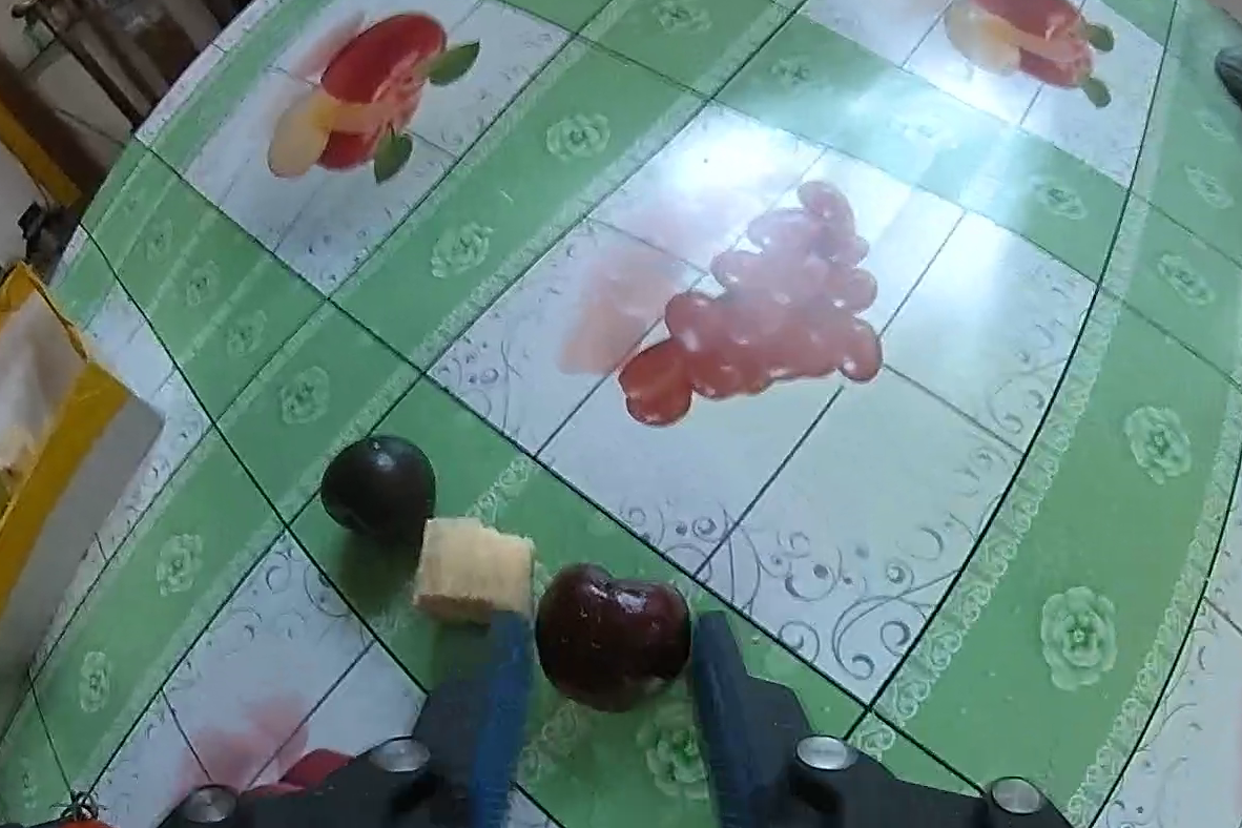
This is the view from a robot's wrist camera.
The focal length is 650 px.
Camera's view: is rightward or leftward the way to push the dark plum at (377,485) so it ends up touching the dark red cherry at (613,634)? rightward
Cutting the print down the middle and keeping only the right piece, would you still have most of the dark plum at (377,485)? no
